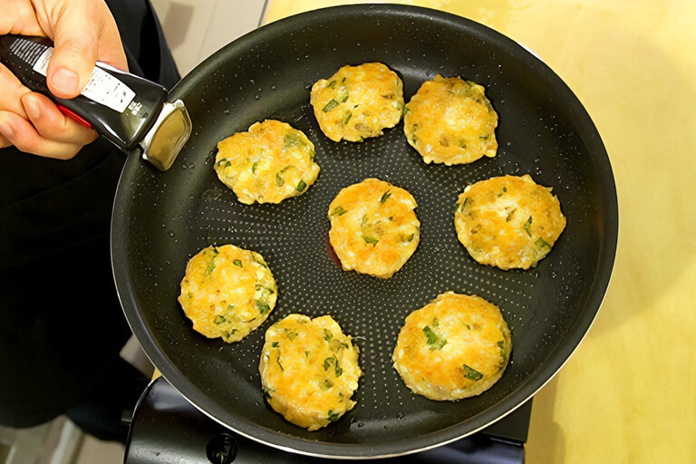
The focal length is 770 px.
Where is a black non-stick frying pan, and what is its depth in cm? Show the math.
Location: (304, 227)
Opposite edges: (115, 274), (612, 176)
Span in the image = √((612 − 115)² + (274 − 176)²) = 507 px
Real span ≈ 29.7 cm
Depth = focal length × real span ÷ span in the image = 770 × 29.7 ÷ 507 = 45.1 cm
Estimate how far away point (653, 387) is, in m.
0.430
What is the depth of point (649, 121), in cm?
48.1
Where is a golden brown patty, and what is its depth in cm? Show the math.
Location: (452, 347)
Opposite edges: (398, 372), (506, 323)
Span in the image = √((506 − 398)² + (372 − 323)²) = 119 px
Real span ≈ 6.4 cm
Depth = focal length × real span ÷ span in the image = 770 × 6.4 ÷ 119 = 41.4 cm
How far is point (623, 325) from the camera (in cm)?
44.3
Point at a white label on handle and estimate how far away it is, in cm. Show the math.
Location: (97, 85)
Opposite edges: (38, 59), (131, 101)
Span in the image = √((131 − 38)² + (101 − 59)²) = 102 px
Real span ≈ 5.3 cm
Depth = focal length × real span ÷ span in the image = 770 × 5.3 ÷ 102 = 40.0 cm
